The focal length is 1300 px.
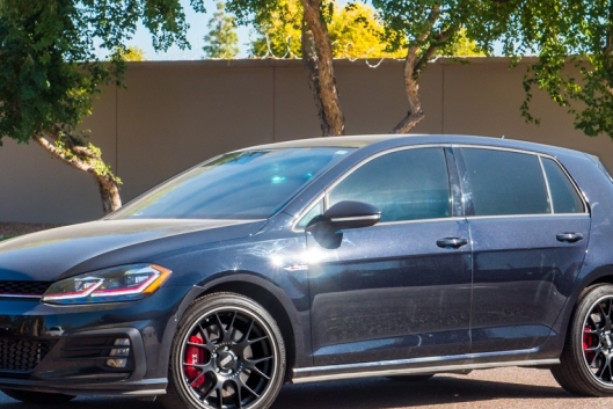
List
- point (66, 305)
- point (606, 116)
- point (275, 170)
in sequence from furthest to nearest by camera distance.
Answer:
point (606, 116) → point (275, 170) → point (66, 305)

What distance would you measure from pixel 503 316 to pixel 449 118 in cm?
1550

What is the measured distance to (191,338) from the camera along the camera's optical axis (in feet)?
23.0

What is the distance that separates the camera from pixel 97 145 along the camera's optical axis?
84.6 feet

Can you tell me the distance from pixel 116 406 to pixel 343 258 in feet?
5.72

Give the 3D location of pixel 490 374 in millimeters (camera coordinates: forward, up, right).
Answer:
(9753, -1273, 1376)

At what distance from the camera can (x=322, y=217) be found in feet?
24.4

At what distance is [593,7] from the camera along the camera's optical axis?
775 inches

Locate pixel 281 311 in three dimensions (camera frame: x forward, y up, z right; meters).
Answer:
(7.30, -0.60, -0.14)

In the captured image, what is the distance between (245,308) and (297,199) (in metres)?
0.80

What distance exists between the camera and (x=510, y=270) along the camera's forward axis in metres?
8.11

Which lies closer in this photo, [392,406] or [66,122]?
[392,406]

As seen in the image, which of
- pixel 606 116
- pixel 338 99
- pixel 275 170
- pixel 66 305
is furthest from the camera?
pixel 338 99

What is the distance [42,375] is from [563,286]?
3411 mm

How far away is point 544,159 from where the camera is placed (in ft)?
28.9

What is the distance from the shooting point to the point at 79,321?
22.2 feet

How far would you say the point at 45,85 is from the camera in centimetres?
2051

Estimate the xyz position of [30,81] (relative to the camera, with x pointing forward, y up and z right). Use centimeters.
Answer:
(2094, 199, -447)

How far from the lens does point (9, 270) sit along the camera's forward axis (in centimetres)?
704

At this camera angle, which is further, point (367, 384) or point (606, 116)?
point (606, 116)

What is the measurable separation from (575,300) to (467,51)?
22416 mm

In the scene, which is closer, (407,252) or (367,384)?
(407,252)

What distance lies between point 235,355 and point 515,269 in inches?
79.4
